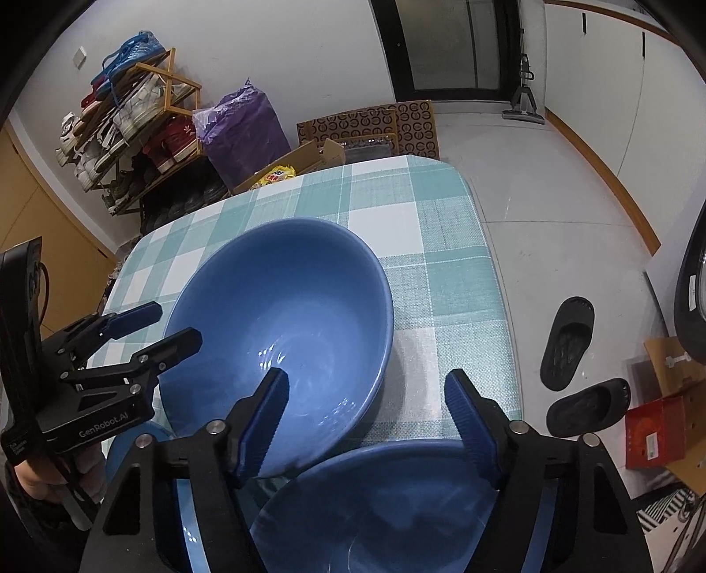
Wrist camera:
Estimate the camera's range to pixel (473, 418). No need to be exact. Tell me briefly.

Its depth is about 8 centimetres.

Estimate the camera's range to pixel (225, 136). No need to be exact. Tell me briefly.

Its depth is about 57 centimetres.

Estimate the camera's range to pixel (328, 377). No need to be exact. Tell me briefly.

Its depth is about 21 centimetres.

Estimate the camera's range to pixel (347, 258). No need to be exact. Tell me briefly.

Its depth is about 18 centimetres.

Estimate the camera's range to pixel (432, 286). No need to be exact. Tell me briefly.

Its depth is about 23 centimetres.

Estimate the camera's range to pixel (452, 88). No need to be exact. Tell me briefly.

Its depth is about 113 centimetres.

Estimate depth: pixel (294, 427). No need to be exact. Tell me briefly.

Close to 19 centimetres.

